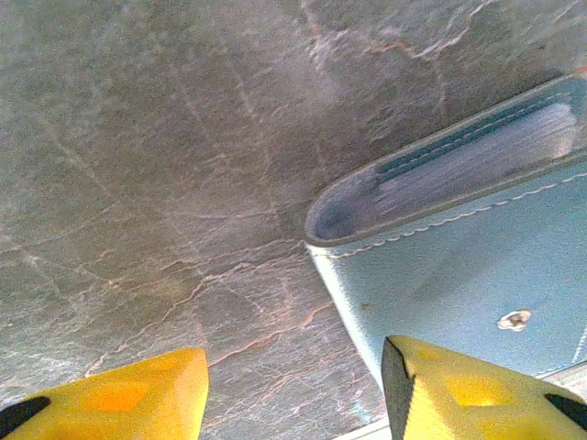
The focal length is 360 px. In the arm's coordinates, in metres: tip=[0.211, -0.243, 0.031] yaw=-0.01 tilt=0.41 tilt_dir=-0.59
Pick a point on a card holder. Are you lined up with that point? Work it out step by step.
Card holder: pixel (449, 245)
Where the gripper would land: (270, 296)
Gap right in the picture ≈ 0.031 m
Gap up in the picture ≈ 0.036 m
Picture right, in the arm's axes = (cos(yaw), sin(yaw)) = (cos(-0.01), sin(-0.01)) = (1.000, -0.010)
Picture up, in the arm's axes = (-sin(yaw), cos(yaw)) = (0.010, 1.000)
Move = gap right × picture right + gap up × picture up = 0.031 × (1.000, -0.010) + 0.036 × (0.010, 1.000) = (0.031, 0.036) m
New position = tip + move = (0.211, -0.243) + (0.031, 0.036) = (0.242, -0.207) m
Distance to move = √(0.031² + 0.036²) = 0.048 m
Lined up (within 0.02 m)? 0.048 ≥ 0.02, so no
